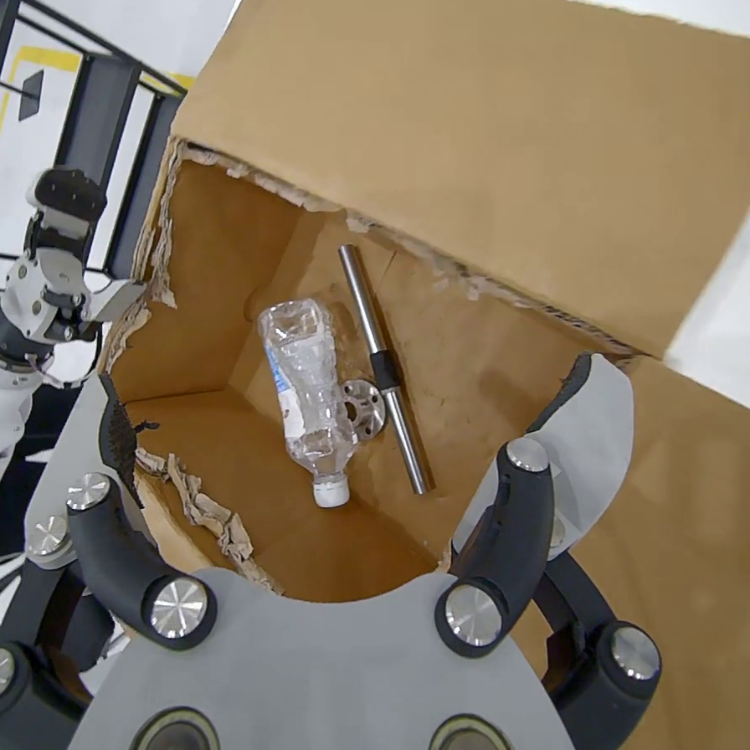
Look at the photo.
Input: Planning a pinch grasp on the bottle at pixel column 294, row 330: how wide is it in centimetres? Format: JSON
Output: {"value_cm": 5.5}
Input: longest dimension the bottle at pixel column 294, row 330
Answer in centimetres. Format: JSON
Output: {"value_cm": 17.5}
Input: Quick one: depth of the bottle at pixel column 294, row 330 in centimetres? Format: JSON
Output: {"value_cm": 34.7}
